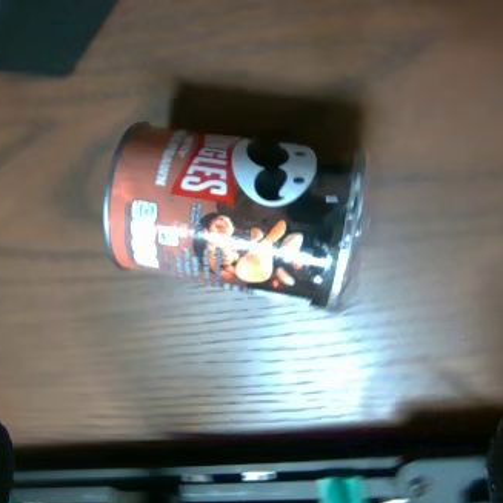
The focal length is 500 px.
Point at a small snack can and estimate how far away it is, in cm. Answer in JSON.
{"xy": [233, 209], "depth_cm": 19.5}
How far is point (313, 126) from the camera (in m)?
0.243
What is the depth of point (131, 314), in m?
0.294
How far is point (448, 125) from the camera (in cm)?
23.1
